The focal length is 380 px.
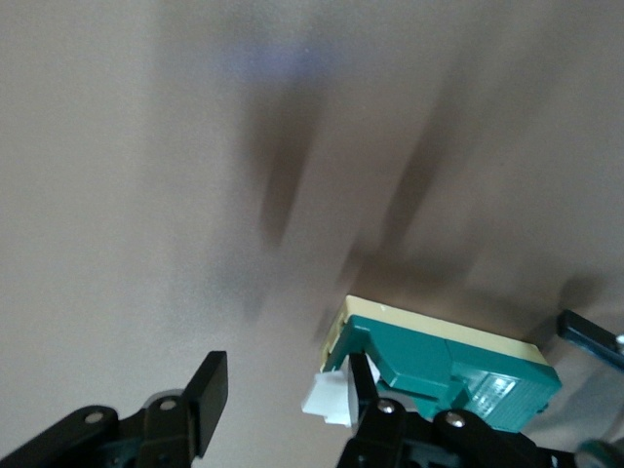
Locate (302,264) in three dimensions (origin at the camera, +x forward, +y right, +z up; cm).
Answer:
(17.8, -0.6, -1.4)

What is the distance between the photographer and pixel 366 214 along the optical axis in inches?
6.54

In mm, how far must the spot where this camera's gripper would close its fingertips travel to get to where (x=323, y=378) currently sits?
16

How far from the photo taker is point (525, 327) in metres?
0.196

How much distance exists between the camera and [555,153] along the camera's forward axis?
0.153 meters

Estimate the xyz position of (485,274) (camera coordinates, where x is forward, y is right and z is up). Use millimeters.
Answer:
(180, 82, -19)

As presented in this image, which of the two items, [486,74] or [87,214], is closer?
[486,74]

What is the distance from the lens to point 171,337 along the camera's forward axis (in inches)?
7.86

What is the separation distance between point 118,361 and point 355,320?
0.447 ft

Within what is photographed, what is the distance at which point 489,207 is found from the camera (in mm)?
164

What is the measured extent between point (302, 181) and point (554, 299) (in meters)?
0.139

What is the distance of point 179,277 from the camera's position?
0.182 m

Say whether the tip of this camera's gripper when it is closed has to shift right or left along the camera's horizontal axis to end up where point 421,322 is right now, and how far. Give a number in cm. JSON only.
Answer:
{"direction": "right", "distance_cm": 6.2}

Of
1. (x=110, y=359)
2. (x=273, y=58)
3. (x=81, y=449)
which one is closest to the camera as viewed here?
(x=81, y=449)

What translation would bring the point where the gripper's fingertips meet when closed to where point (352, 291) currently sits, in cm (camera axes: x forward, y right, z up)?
(2.1, 2.9, 3.3)

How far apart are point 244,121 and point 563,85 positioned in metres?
0.122

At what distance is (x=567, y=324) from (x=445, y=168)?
105 mm

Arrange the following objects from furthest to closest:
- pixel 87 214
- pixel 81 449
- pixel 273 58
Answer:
pixel 87 214 > pixel 273 58 > pixel 81 449

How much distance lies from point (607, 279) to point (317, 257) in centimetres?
14.2

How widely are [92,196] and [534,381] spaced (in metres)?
0.214

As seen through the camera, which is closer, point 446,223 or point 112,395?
point 446,223

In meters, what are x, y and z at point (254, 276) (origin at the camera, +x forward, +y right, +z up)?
(0.181, -0.029, -0.020)

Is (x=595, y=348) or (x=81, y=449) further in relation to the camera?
(x=595, y=348)

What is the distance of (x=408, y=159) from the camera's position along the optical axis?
15.5 centimetres

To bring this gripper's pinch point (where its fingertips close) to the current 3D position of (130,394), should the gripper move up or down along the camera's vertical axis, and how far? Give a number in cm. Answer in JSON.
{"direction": "down", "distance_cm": 3.4}

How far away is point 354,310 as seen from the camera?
17.5 centimetres

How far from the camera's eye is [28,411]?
226 millimetres
